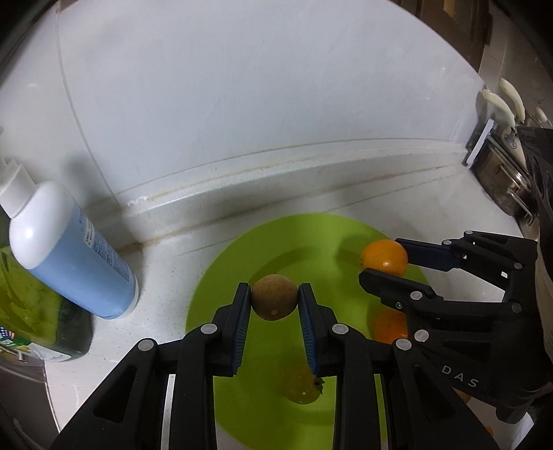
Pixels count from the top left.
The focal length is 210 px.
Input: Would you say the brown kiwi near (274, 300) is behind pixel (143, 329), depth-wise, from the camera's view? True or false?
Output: False
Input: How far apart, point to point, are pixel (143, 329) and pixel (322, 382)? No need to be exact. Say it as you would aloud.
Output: Fifteen centimetres
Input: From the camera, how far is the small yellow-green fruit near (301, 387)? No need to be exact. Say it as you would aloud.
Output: Eleven centimetres
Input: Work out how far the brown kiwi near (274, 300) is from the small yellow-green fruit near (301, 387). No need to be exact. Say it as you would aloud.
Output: Seven centimetres
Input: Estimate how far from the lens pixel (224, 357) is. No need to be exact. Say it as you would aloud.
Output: Six centimetres
